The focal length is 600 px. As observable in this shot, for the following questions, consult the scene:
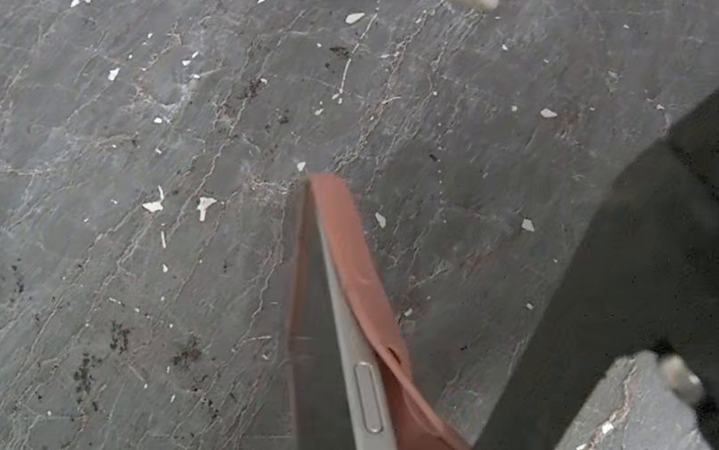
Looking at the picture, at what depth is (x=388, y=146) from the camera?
0.274 metres

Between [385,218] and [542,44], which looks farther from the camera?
[542,44]

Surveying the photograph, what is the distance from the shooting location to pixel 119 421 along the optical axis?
24.6 centimetres

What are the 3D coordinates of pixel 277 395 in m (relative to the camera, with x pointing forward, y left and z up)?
(0.237, 0.032, -0.064)

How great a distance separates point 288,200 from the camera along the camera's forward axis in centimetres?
27.2

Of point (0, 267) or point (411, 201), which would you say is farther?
point (0, 267)

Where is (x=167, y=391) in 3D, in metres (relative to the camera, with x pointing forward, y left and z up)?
(0.247, 0.077, -0.064)

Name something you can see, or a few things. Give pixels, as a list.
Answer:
- phone (369, 414)

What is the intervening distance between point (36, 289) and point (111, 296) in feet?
0.122

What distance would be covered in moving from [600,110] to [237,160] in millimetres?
163

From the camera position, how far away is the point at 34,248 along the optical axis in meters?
0.288

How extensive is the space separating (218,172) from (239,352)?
3.19 inches

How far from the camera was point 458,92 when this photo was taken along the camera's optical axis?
0.279 meters

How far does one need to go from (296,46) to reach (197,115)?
0.057 m

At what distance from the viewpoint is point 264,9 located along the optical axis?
0.319 meters

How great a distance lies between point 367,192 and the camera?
267mm

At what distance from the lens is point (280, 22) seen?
12.36 inches

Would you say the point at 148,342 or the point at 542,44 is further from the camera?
the point at 542,44
